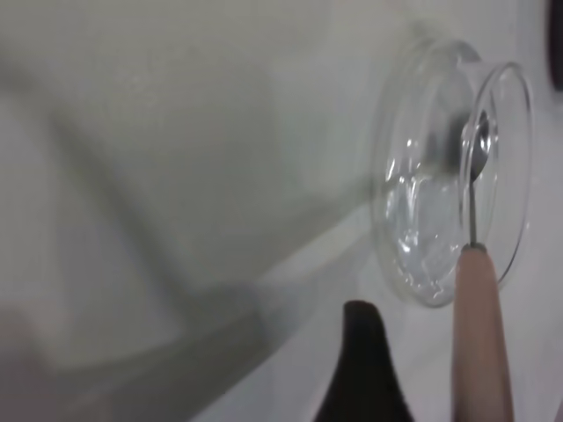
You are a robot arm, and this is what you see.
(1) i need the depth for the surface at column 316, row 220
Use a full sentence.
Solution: Measured from the camera, the surface at column 316, row 220 is 14.0 cm away.
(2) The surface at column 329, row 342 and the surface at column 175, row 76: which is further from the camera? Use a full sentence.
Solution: Depth comparison of the surface at column 329, row 342 and the surface at column 175, row 76: the farther is the surface at column 329, row 342.
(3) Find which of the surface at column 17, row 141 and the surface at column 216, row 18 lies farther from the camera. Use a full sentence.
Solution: In terms of distance to the camera, between the surface at column 17, row 141 and the surface at column 216, row 18 the larger belongs to the surface at column 216, row 18.
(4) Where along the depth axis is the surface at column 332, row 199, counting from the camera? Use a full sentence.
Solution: The surface at column 332, row 199 sits 14.5 cm from the camera.
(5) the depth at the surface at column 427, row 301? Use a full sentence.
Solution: The surface at column 427, row 301 is at a depth of 20.4 cm.
